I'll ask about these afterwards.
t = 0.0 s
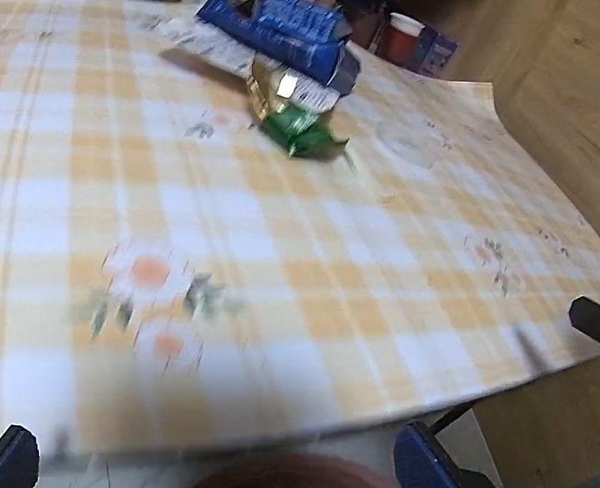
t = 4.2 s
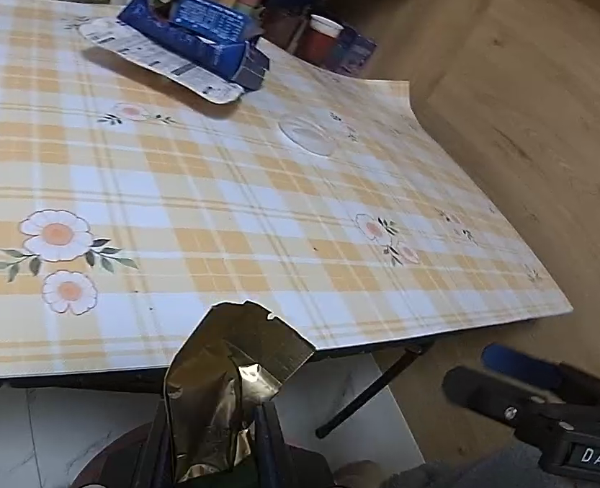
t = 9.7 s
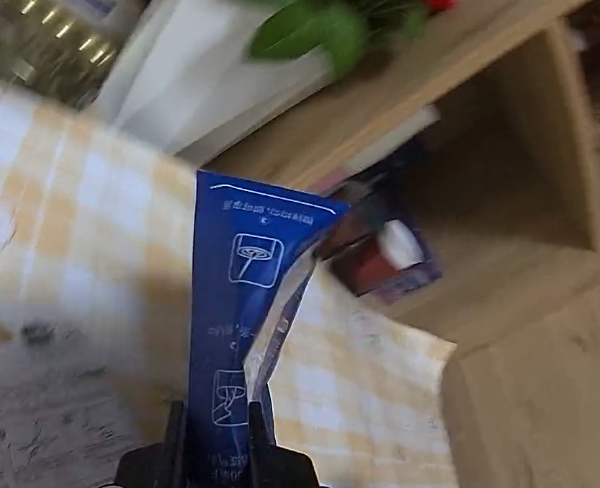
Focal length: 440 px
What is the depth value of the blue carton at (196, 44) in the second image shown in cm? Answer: 39.5 centimetres
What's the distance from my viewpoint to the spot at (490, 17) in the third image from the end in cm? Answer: 78.5 centimetres
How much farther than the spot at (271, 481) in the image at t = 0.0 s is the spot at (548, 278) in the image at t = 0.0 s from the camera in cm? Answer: 6.6 centimetres
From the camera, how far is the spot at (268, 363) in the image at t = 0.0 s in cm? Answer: 17.9 centimetres
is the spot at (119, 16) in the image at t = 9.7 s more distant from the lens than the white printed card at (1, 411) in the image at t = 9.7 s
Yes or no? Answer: yes
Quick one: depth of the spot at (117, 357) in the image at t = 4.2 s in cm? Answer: 17.3 centimetres
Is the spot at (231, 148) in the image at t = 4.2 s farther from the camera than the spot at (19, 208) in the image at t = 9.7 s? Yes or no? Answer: yes
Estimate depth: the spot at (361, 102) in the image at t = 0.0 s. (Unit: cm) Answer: 48.4 centimetres
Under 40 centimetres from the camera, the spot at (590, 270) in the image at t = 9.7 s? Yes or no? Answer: no
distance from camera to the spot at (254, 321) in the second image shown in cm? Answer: 12.1 centimetres
